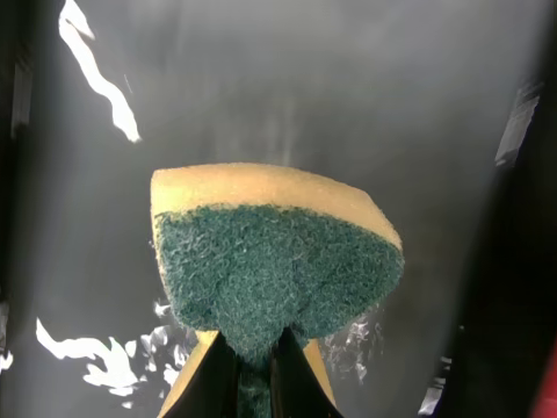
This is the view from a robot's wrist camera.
farther from camera: pixel 41,201 or pixel 384,389?
1. pixel 41,201
2. pixel 384,389
2
Based on this photo, what's the distance between pixel 434,66 and pixel 27,148?
1. 13.4 centimetres
2. 6.5 centimetres
1
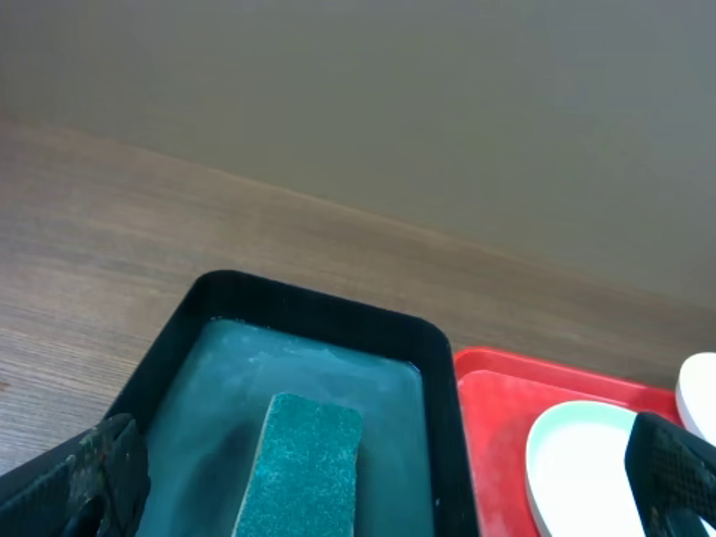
farther from camera: pixel 214,308 or pixel 118,132?
1. pixel 214,308
2. pixel 118,132
2
Based on this photo, what's the distance between pixel 278,129 and pixel 618,82?
1. 17.9 centimetres
2. 83.7 centimetres
3. 38.7 centimetres
4. 8.3 centimetres
3
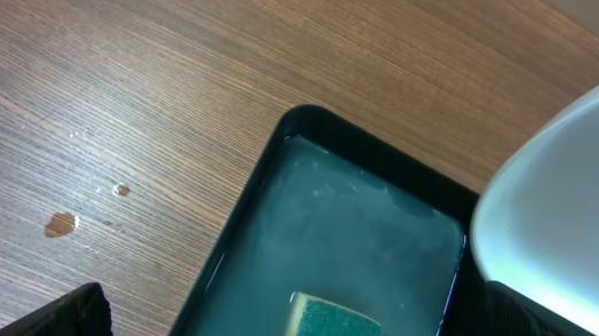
Based on this photo, what's the distance between pixel 192,226 and pixel 287,73?
1. 66.3 centimetres
2. 23.9 centimetres
3. 14.3 centimetres
4. 39.8 centimetres
3
